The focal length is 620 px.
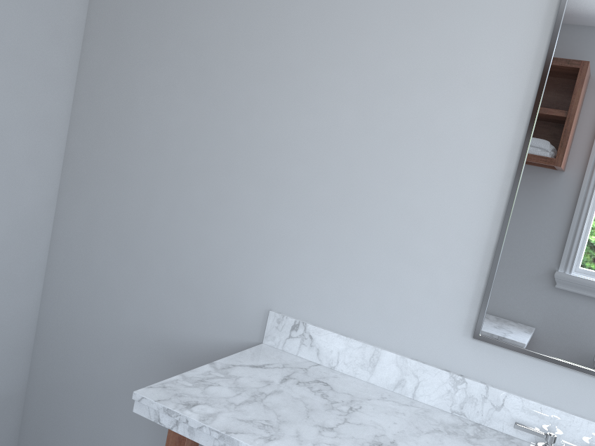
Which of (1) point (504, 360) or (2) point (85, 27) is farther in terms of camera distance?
(2) point (85, 27)

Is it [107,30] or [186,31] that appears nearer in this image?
[186,31]

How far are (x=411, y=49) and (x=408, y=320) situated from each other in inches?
30.3

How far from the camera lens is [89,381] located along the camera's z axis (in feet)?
7.60

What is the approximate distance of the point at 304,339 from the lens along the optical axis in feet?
6.26

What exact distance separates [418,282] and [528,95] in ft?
1.91

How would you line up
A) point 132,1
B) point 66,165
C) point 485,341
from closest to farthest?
1. point 485,341
2. point 132,1
3. point 66,165

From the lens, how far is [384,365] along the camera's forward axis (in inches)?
70.8

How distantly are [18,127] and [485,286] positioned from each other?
5.35ft

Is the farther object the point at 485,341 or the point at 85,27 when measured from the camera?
the point at 85,27

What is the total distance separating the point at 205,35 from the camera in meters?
2.08

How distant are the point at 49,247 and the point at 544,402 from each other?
182cm

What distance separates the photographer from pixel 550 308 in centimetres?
160

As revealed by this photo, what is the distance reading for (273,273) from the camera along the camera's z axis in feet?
6.48

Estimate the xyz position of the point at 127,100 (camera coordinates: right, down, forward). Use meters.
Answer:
(-0.61, -0.44, 2.23)

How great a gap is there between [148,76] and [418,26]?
0.96 meters

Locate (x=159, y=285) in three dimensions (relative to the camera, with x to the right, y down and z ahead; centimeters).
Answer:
(-48, 22, 217)

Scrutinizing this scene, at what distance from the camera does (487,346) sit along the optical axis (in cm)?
169

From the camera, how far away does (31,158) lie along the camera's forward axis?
7.32 ft

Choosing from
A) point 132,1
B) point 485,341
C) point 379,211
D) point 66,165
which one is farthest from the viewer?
point 66,165

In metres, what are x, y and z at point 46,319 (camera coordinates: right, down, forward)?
(-0.98, 0.38, 2.41)

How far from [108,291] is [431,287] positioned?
1.19 metres

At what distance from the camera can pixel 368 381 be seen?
1.82m
